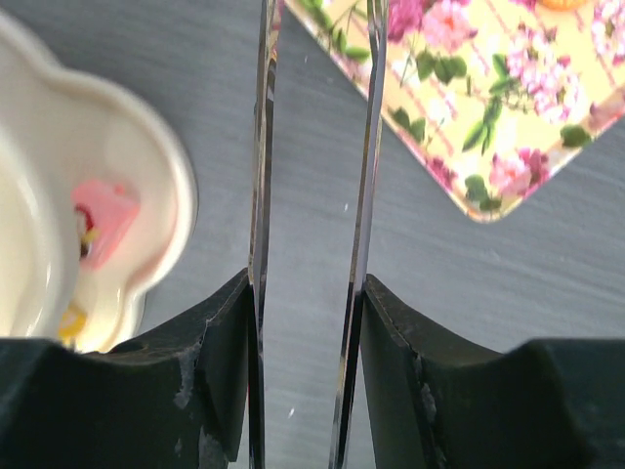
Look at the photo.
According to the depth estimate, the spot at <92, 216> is 226 mm from the camera.
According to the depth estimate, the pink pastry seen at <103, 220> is 234 mm from the camera.
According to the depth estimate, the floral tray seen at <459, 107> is 272 mm from the camera.
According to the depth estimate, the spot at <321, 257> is 302 mm from the camera.
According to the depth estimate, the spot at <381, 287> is 123 mm from the camera.
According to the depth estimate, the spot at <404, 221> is 298 mm from the camera.
